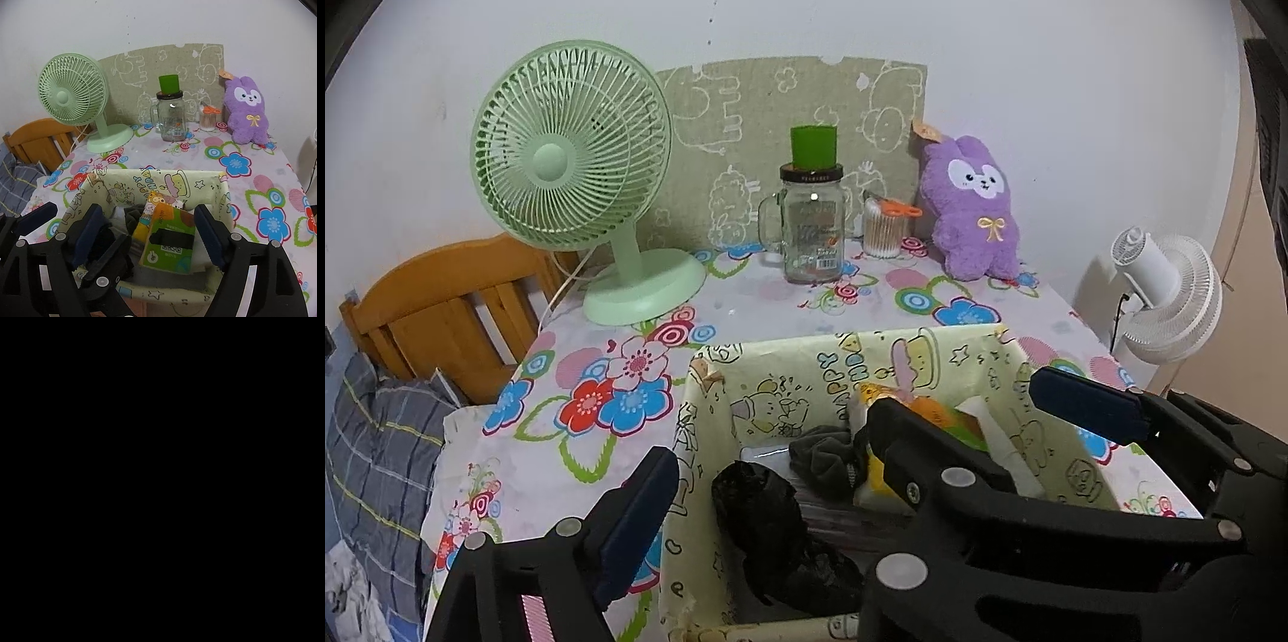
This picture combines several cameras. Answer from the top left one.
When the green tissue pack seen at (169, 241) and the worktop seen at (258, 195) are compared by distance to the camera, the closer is the green tissue pack.
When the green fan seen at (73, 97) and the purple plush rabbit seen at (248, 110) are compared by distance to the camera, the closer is the green fan.
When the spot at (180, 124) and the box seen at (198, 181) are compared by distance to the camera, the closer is the box seen at (198, 181).
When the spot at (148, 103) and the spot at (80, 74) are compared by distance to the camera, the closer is the spot at (80, 74).
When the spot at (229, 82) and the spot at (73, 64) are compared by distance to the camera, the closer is the spot at (73, 64).
